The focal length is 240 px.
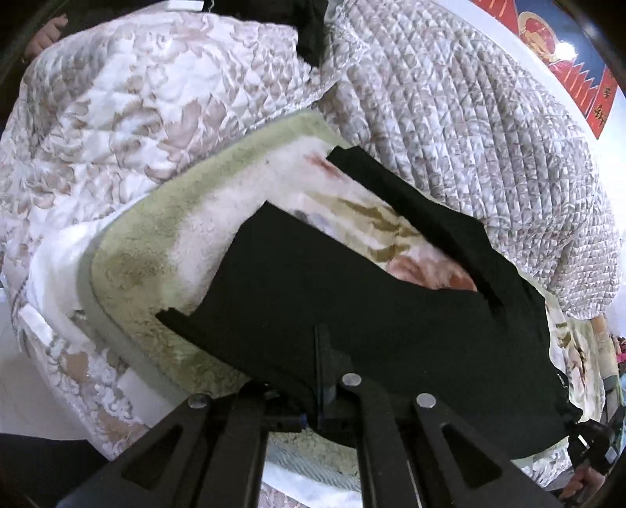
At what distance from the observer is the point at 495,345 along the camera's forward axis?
19.2cm

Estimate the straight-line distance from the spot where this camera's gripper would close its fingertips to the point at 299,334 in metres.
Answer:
0.006

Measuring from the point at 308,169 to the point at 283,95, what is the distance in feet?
0.53

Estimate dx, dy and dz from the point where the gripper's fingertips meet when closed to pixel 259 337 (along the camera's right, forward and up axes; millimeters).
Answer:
(-25, -14, 0)

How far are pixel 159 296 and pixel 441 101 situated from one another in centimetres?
57.3

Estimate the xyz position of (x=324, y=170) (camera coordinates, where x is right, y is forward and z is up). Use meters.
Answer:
(0.019, 0.296, 0.129)

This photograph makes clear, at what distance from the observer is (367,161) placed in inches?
14.66

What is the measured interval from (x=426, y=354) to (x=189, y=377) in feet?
0.52

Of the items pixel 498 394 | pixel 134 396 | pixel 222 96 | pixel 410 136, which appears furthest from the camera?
pixel 410 136

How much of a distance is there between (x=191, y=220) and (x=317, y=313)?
0.11 metres

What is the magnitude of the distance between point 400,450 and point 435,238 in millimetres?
319

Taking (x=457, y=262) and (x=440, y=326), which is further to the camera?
(x=457, y=262)

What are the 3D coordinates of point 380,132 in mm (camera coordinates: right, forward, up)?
(144, 418, 276)

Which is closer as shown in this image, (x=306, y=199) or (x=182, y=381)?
(x=182, y=381)

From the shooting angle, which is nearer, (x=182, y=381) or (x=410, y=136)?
(x=182, y=381)

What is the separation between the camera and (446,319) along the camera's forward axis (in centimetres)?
18.7

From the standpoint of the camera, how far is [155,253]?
0.440ft

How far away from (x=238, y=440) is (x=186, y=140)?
0.744 feet

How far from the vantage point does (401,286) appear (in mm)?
188

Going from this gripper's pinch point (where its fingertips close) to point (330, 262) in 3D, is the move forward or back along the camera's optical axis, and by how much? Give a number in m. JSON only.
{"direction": "forward", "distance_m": 0.038}

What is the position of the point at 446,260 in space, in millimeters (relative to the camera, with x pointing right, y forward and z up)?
(192, 299, 12)

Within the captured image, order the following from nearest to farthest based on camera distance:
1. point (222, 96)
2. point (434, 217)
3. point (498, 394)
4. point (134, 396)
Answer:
point (134, 396)
point (498, 394)
point (222, 96)
point (434, 217)

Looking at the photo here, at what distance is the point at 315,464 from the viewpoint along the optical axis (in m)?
0.10

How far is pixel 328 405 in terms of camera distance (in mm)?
69

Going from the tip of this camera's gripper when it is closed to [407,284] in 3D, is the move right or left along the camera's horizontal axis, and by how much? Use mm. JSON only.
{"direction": "right", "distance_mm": 84}

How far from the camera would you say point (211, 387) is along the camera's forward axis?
4.32 inches

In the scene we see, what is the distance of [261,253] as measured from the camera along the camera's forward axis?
15.3cm
